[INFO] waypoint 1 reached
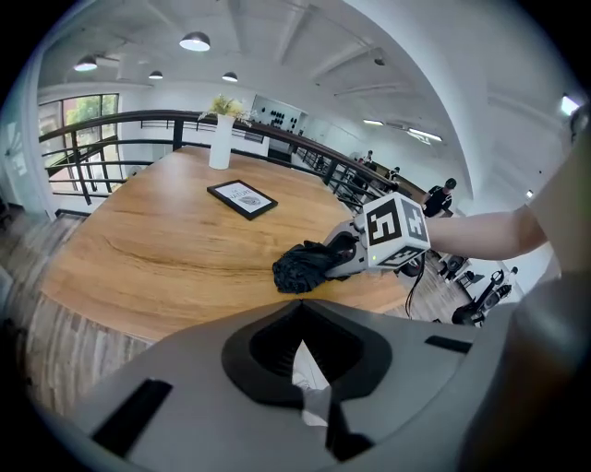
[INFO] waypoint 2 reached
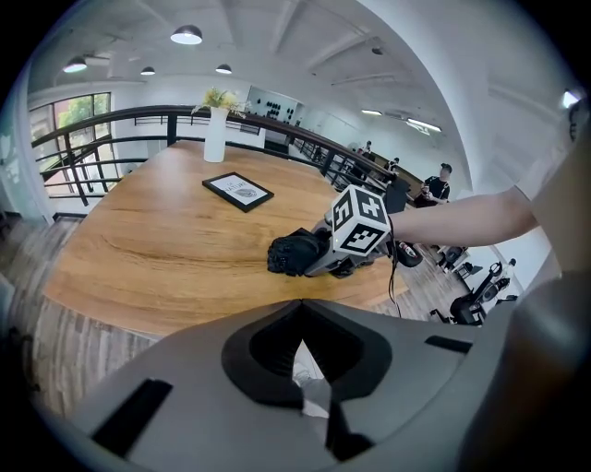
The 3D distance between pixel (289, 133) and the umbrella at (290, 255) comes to 40 in.
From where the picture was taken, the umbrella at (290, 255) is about 11 in away.
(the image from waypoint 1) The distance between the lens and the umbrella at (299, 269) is 10 in.
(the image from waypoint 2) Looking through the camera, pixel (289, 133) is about 36 in away.
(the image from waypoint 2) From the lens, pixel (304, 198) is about 22 in away.
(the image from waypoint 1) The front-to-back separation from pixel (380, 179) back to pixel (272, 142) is 164 in.
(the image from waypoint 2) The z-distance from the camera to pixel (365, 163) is 47 in.
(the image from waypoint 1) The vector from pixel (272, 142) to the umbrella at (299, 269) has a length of 263 in.
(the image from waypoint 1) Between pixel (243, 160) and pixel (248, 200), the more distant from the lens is pixel (243, 160).
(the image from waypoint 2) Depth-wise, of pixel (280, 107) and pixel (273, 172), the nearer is pixel (273, 172).
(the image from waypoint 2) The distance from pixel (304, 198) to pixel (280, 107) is 266 in.
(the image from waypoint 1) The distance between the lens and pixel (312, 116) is 186 in.
